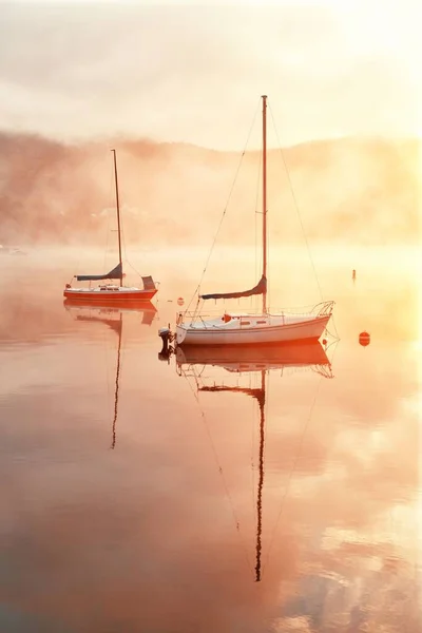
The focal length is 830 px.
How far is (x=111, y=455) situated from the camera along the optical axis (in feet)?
102

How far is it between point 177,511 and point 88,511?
107 inches

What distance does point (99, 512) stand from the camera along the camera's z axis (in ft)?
81.8

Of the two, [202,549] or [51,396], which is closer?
[202,549]

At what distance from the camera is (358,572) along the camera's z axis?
20797 mm

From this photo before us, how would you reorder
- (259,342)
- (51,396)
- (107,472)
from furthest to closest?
1. (259,342)
2. (51,396)
3. (107,472)

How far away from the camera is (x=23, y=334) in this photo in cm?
6812

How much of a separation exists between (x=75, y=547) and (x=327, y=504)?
8.16m

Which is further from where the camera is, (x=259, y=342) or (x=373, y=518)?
(x=259, y=342)

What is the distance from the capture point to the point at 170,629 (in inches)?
714

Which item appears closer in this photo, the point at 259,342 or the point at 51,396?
the point at 51,396

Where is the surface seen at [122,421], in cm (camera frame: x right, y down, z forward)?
(-391, 466, 3672)

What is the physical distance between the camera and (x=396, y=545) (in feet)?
74.3

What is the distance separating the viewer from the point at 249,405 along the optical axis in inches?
1591

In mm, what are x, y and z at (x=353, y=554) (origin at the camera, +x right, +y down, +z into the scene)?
(3795, 6316, 21969)

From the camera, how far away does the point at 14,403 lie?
40.1m

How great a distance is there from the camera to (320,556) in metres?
21.8

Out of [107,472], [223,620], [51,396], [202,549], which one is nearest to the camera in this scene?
[223,620]

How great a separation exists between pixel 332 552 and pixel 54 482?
402 inches

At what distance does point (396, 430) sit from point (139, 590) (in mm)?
18359

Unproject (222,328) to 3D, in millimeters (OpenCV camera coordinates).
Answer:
(739, 810, 55219)

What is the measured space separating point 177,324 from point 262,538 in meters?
35.2

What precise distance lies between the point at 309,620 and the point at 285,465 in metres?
12.0
